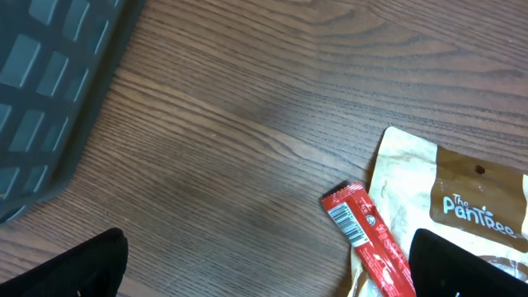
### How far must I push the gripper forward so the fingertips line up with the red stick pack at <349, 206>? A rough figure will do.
about 9 centimeters

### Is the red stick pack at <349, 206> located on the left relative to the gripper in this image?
nope

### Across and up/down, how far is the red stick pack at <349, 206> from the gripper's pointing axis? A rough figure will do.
7 centimeters to the right, then 6 centimeters down

